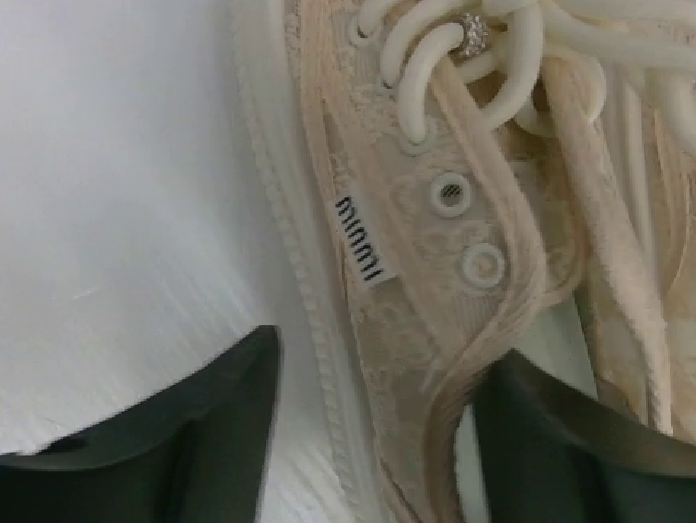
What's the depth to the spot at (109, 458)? 67 mm
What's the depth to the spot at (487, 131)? 116 mm
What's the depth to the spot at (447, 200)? 116 mm
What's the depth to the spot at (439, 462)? 117 mm
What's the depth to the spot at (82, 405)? 172 mm
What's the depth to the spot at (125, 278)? 174 mm
